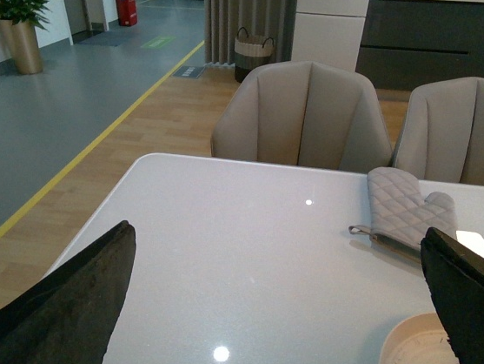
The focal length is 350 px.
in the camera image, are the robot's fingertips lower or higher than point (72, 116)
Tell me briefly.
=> The robot's fingertips are lower in the camera image.
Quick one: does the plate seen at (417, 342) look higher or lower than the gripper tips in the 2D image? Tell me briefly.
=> In the 2D image, the plate seen at (417, 342) appears lower than the gripper tips.
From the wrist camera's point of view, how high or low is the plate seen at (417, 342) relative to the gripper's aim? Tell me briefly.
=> Just 13.0 in down.
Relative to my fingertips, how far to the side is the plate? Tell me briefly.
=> From here, 8.0 in right.
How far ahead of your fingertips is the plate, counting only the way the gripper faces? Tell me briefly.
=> 6.9 in or so.
